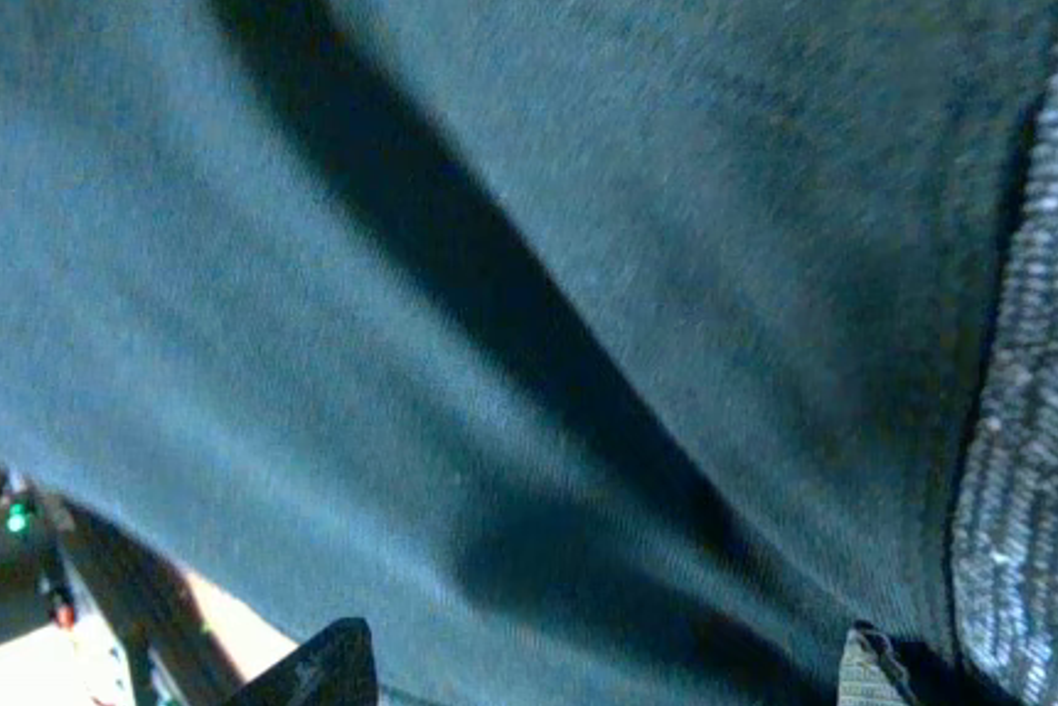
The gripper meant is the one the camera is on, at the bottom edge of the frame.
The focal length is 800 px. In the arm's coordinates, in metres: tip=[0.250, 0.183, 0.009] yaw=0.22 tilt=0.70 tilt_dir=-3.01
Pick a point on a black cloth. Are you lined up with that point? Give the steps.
Black cloth: pixel (473, 252)
Spot straight below the gripper: (722, 598)
Error right in the picture ≈ -0.046 m
Error up in the picture ≈ 0.043 m
Picture right, in the arm's axes = (cos(yaw), sin(yaw)) = (cos(0.22), sin(0.22)) = (0.976, 0.218)
Picture up, in the arm's axes = (-sin(yaw), cos(yaw)) = (-0.218, 0.976)
Move = error right × picture right + error up × picture up = -0.046 × (0.976, 0.218) + 0.043 × (-0.218, 0.976) = (-0.054, 0.032) m
New position = tip + move = (0.250, 0.183) + (-0.054, 0.032) = (0.196, 0.215) m
Distance to move = √((-0.054)² + 0.032²) = 0.063 m
Lined up (within 0.02 m)? 0.063 ≥ 0.02, so no
